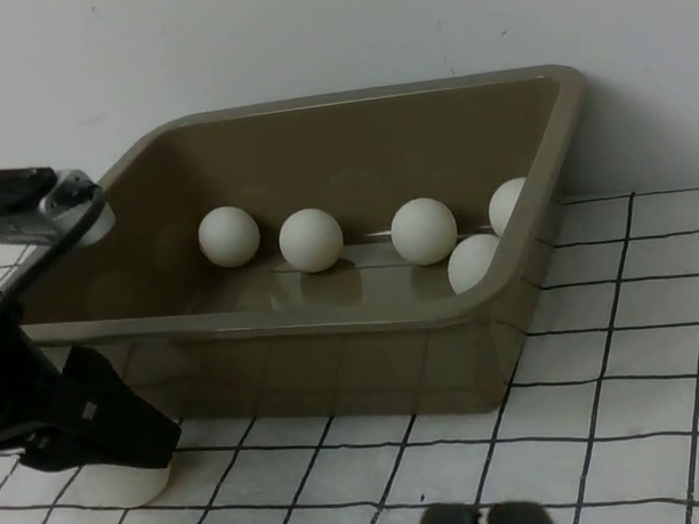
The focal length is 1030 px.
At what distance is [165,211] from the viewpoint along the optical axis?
688mm

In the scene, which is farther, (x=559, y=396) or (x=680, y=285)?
(x=680, y=285)

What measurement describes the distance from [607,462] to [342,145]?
0.28 meters

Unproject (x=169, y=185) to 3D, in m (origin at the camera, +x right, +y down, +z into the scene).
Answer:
(-0.116, -0.049, 0.694)

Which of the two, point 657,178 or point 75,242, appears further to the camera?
point 657,178

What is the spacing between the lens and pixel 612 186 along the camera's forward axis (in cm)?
63.1

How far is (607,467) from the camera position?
0.45 meters

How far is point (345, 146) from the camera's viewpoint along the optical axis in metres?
0.65

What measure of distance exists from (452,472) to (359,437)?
0.06 m

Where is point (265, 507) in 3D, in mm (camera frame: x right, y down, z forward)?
(-41, 121, 511)

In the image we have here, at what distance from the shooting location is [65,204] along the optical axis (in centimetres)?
46.1

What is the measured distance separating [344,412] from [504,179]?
0.18 m

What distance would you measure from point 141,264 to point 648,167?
12.57 inches

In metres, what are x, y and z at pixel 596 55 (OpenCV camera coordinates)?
(0.140, -0.117, 0.581)

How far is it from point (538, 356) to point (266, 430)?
15.1cm

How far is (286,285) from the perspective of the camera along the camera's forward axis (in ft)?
2.20

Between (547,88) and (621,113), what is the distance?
0.05 meters

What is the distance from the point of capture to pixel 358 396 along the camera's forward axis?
0.52 meters

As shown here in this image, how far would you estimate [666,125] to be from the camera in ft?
1.94

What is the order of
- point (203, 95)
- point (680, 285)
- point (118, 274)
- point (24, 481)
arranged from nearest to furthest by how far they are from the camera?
1. point (680, 285)
2. point (24, 481)
3. point (118, 274)
4. point (203, 95)

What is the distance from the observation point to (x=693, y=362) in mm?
488

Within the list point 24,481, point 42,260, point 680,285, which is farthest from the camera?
point 24,481

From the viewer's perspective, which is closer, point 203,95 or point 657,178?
point 657,178
